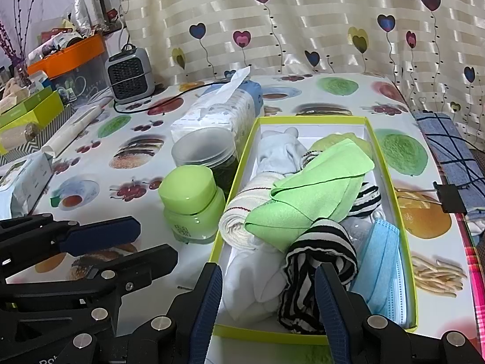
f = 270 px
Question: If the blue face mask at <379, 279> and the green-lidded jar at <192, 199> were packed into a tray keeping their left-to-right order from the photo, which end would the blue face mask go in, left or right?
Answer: right

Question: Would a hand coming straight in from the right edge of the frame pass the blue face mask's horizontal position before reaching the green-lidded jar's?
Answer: yes

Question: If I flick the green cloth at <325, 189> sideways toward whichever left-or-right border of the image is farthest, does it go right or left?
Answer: left

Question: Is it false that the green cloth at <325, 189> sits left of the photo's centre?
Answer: yes

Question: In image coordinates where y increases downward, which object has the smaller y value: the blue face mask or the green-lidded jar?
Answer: the green-lidded jar

